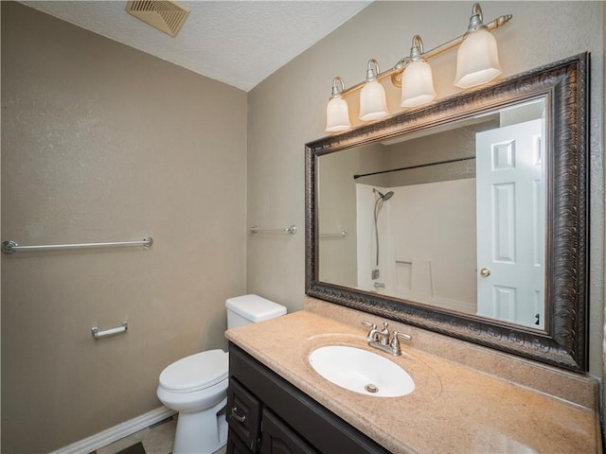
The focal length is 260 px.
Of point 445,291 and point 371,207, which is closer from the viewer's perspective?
point 445,291

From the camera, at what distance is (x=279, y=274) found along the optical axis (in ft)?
5.77

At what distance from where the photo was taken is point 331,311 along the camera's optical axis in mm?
1363

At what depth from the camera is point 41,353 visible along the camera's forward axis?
1.35 meters

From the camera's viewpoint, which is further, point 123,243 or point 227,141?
point 227,141

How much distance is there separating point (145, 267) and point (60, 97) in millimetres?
1028

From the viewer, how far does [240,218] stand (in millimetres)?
2070

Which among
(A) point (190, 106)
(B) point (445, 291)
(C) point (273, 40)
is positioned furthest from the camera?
(A) point (190, 106)

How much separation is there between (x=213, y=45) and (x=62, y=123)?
943 millimetres

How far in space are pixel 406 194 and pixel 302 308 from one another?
35.7 inches

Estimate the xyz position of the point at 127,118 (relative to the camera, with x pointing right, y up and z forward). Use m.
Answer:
(-1.07, 0.66, 1.58)

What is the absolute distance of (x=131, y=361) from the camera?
161cm

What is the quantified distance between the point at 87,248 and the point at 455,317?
73.0 inches

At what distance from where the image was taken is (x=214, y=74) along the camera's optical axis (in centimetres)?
186

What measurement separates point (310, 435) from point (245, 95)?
7.19 feet

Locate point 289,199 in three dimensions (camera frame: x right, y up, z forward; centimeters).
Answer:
(-9, 18, 170)

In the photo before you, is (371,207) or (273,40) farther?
(273,40)

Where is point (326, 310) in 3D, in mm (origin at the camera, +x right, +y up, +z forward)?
(125, -451, 1395)

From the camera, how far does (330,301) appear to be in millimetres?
1377

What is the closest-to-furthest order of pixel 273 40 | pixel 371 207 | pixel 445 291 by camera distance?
pixel 445 291 < pixel 371 207 < pixel 273 40

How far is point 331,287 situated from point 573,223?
3.13ft

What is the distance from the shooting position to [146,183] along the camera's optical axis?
165 cm

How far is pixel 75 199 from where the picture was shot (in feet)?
4.68
